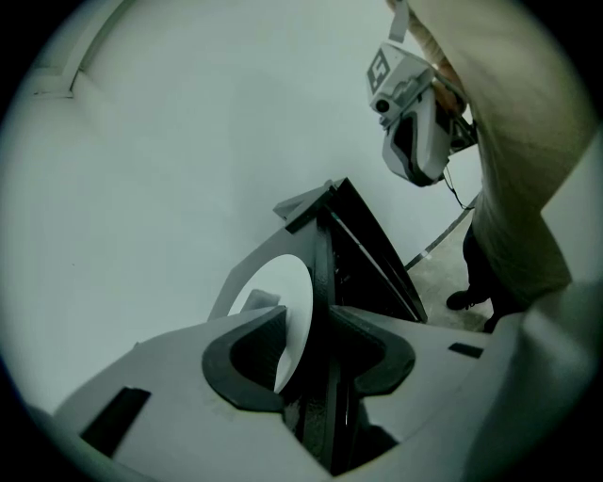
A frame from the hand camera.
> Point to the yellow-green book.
No yellow-green book visible
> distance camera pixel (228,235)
0.590 m
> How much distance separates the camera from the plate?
0.115 m
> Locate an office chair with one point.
Not in frame
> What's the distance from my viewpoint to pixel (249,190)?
0.530 m
